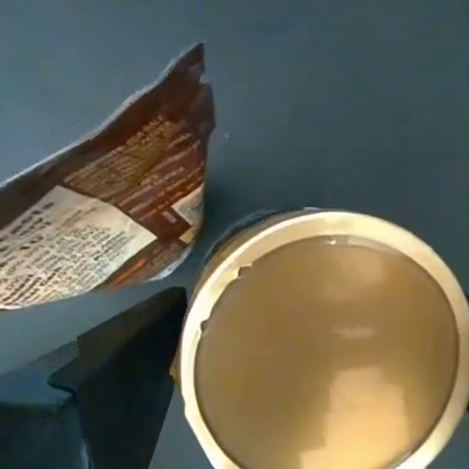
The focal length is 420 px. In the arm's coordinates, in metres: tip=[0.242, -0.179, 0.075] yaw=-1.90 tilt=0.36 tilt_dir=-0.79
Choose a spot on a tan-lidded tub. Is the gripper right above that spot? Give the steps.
Tan-lidded tub: at (326, 340)
Going straight down, the gripper lands at: (309, 312)
Gap right in the image: about -0.004 m
Gap up in the image: about 0.001 m
Image right, in the arm's axes = (cos(yaw), sin(yaw)) = (cos(-1.90), sin(-1.90)) = (-0.323, -0.946)
Image up, in the arm's axes = (-sin(yaw), cos(yaw)) = (0.946, -0.323)
Move = gap right * image right + gap up * image up = -0.004 * (-0.323, -0.946) + 0.001 * (0.946, -0.323) = (0.002, 0.003) m
Goal = tip + move = (0.242, -0.179) + (0.002, 0.003) = (0.244, -0.176) m
Distance to move = sqrt(0.002^2 + 0.003^2) = 0.004 m
Lined up (within 0.02 m)? 0.004 < 0.02, so yes
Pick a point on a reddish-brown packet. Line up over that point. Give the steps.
Reddish-brown packet: at (46, 248)
Going straight down, the gripper lands at: (309, 312)
Gap right in the image: about -0.062 m
Gap up in the image: about 0.018 m
Image right, in the arm's axes = (cos(yaw), sin(yaw)) = (cos(-1.90), sin(-1.90)) = (-0.323, -0.946)
Image up, in the arm's axes = (-sin(yaw), cos(yaw)) = (0.946, -0.323)
Move = gap right * image right + gap up * image up = -0.062 * (-0.323, -0.946) + 0.018 * (0.946, -0.323) = (0.037, 0.053) m
Goal = tip + move = (0.242, -0.179) + (0.037, 0.053) = (0.279, -0.126) m
Distance to move = sqrt(0.037^2 + 0.053^2) = 0.065 m
Lined up before the move (within 0.02 m)? 0.065 >= 0.02, so no
